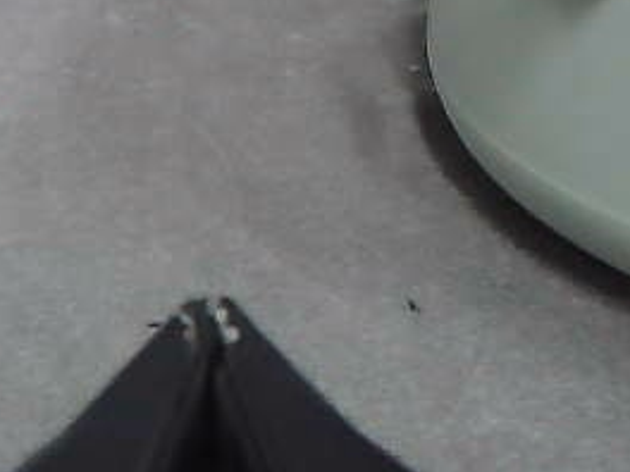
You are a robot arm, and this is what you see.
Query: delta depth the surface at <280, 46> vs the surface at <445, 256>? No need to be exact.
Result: approx. 103 mm
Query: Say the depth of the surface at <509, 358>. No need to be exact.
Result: approx. 297 mm
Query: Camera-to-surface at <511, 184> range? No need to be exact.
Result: approx. 318 mm
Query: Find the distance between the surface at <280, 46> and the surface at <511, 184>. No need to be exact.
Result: approx. 147 mm
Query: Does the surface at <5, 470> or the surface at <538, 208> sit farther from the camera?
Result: the surface at <538, 208>
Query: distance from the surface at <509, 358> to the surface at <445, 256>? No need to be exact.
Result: approx. 44 mm
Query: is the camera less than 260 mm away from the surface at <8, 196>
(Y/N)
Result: N
